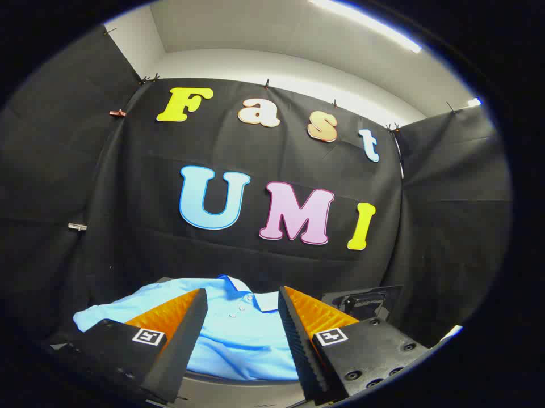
How far does the point at x=321, y=271 lie from the point of view of this shot in inches?
36.1 inches

how far away is the point at x=228, y=169 from the camera in this shot
(Unit: inches)
34.7 inches

So how far away from us is the point at x=176, y=196 in this picture in inches?
31.7 inches

From this vantage point, how far off is the point at x=360, y=228 in inches?
40.1 inches

distance from the point at x=228, y=169 to the point at x=267, y=284 in inches?
27.6 inches

What's the camera's distance to the point at x=247, y=268 in inches?
33.2 inches

